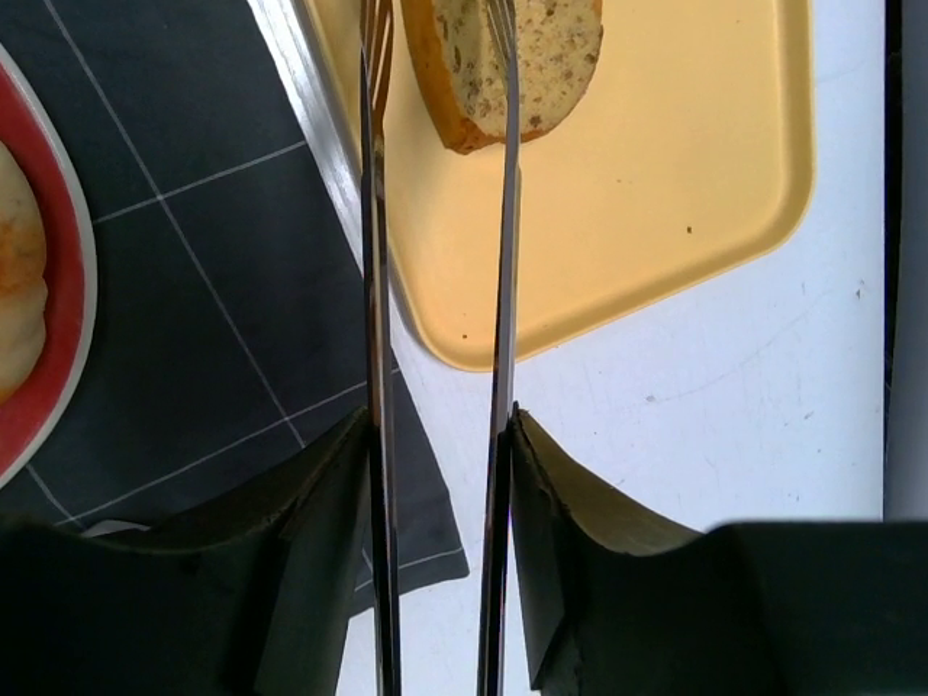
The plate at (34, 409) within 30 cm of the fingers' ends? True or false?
true
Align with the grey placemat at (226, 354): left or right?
My answer: left.
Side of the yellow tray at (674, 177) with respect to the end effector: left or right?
Confirmed: right.
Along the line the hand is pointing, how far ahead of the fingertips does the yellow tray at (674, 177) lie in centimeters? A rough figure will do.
16 cm forward.
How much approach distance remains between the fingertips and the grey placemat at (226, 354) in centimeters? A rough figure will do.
The grey placemat at (226, 354): 6 cm.
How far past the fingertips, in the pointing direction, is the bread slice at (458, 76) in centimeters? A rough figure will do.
Something like 12 cm.
